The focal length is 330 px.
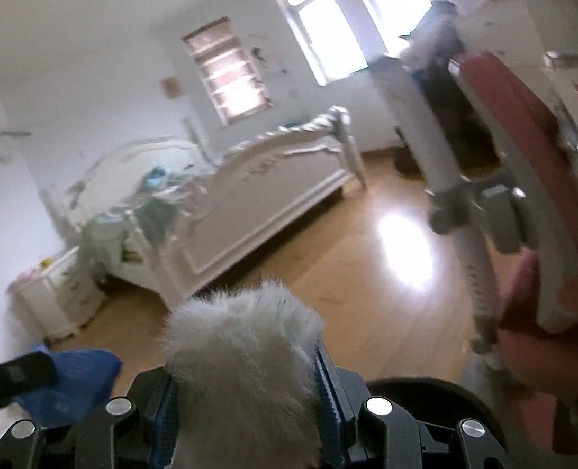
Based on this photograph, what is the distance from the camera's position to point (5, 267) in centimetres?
202.3

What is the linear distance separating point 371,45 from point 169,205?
272.3cm

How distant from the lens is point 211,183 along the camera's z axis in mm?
1710

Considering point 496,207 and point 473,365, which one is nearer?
point 496,207

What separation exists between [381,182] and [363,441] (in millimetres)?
2728

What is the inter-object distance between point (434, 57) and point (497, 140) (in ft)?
7.252

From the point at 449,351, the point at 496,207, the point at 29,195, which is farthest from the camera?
the point at 29,195

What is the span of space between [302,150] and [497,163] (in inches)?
60.11

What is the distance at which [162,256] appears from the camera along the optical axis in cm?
152.6

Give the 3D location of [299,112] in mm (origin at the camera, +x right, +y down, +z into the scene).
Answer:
(166, -1510, 3891)

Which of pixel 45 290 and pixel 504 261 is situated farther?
pixel 45 290

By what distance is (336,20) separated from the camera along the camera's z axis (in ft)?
10.012

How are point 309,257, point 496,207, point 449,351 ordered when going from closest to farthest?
point 496,207 < point 449,351 < point 309,257

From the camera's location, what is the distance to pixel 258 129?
4096mm

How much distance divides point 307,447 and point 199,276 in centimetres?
170.6

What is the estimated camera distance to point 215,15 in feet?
11.623

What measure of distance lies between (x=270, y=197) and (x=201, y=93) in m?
2.602

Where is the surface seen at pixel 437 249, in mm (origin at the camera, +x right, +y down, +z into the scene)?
(721, 58, 1468)

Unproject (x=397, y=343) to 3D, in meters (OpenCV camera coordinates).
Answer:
(0.383, 0.364, 1.049)

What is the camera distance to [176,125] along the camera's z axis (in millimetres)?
3773

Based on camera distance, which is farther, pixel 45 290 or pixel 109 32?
pixel 109 32

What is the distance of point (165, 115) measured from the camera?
368.3 cm

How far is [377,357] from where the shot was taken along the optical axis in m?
1.027
